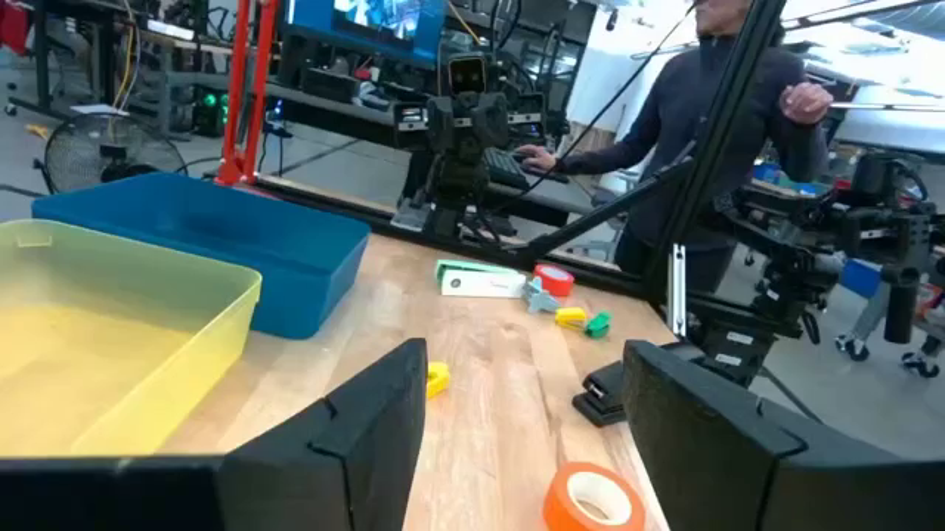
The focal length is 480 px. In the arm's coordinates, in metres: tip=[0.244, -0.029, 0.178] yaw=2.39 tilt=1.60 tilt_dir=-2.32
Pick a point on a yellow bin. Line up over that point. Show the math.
Yellow bin: at (102, 332)
Going straight down, the gripper lands: below the picture
Gap right in the picture ≈ -0.262 m
Gap up in the picture ≈ 0.235 m
Picture right, in the arm's axes = (cos(yaw), sin(yaw)) = (cos(2.39), sin(2.39)) = (-0.731, 0.683)
Picture up, in the arm's axes = (-sin(yaw), cos(yaw)) = (-0.683, -0.731)
Move = gap right · picture right + gap up · picture up = -0.262 · (-0.731, 0.683) + 0.235 · (-0.683, -0.731) = (0.031, -0.351) m
Goal = tip + move = (0.244, -0.029) + (0.031, -0.351) = (0.275, -0.380) m
Distance to move = √(0.031² + (-0.351)²) = 0.352 m
Already lined up (within 0.02 m)? 0.352 ≥ 0.02, so no
